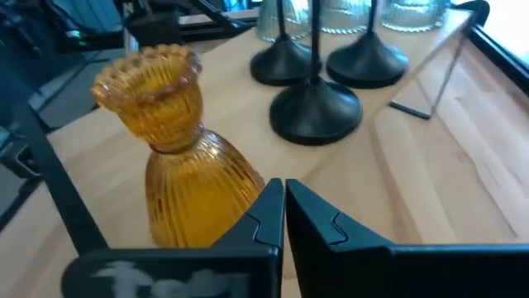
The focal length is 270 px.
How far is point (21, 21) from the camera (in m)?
0.581
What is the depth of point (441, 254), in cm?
3.5
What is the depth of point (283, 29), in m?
0.232
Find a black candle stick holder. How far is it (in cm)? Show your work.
Pixel: (368, 63)
Edge pixels: (356, 41), (401, 76)
Apparent size = sqrt((401 - 356)^2 + (76 - 41)^2) = 57 px
Physical size: about 4.8 cm
Depth = focal length * physical size / apparent size = 270 * 4.8 / 57 = 22.7 cm
